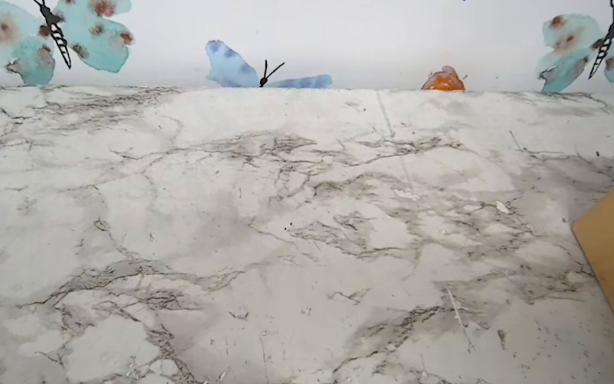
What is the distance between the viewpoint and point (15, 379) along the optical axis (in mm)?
288

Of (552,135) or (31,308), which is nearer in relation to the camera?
(31,308)

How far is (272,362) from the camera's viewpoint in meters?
0.333

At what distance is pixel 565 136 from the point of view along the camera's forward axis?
536 mm

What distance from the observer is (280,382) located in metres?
0.326

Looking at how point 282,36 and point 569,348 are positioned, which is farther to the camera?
point 282,36

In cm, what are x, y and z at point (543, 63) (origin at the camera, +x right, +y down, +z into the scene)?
(24.4, -12.8, 56.6)

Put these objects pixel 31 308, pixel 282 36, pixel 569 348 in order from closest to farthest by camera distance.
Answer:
pixel 31 308 → pixel 569 348 → pixel 282 36

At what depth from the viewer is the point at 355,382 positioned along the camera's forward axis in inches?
13.35

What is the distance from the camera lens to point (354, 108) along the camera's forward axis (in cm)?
50.4

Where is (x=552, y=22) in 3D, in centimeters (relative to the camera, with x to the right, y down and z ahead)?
(23.7, -15.8, 53.0)

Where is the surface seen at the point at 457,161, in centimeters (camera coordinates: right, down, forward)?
(13.5, -2.7, 48.6)

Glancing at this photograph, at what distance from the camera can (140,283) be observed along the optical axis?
0.344 metres

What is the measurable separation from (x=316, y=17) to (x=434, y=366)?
0.975 ft

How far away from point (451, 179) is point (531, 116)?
13.9cm

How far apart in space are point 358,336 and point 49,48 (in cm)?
35.3

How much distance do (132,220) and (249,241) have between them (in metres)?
0.094

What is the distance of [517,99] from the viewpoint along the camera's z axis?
1.834 feet

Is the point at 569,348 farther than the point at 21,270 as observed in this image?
Yes

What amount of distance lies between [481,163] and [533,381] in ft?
0.629

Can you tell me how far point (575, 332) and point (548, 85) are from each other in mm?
289

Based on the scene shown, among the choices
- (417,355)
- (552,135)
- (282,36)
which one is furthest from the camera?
(552,135)

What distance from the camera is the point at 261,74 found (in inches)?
19.68
